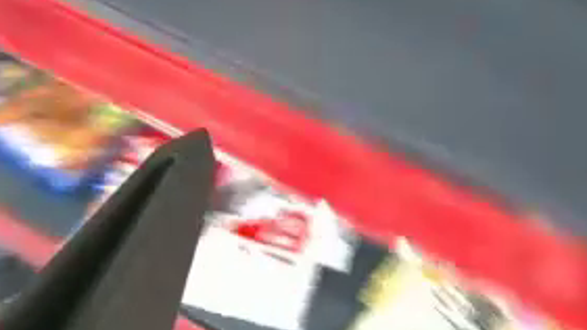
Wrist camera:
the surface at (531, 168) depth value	0.270 m
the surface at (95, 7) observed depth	0.358 m
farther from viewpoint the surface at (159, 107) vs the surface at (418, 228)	The surface at (159, 107)
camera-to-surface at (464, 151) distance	0.279 m
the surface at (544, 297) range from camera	0.264 m
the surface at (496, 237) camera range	0.267 m
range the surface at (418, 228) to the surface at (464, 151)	0.038 m
